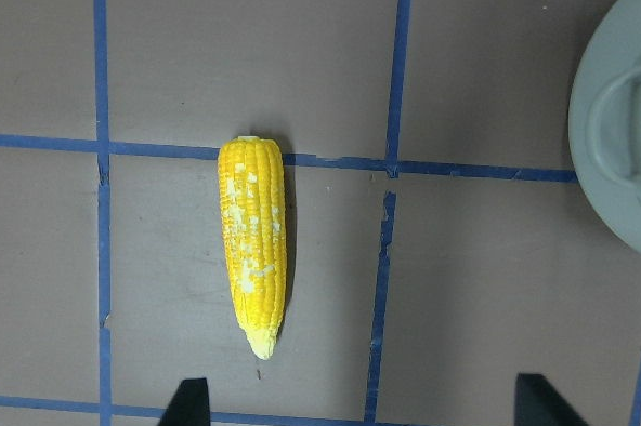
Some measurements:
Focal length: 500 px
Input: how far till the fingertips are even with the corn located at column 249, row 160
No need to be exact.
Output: Approx. 22 centimetres
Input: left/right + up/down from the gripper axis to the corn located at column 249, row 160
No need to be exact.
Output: Left by 7 centimetres, then up by 7 centimetres
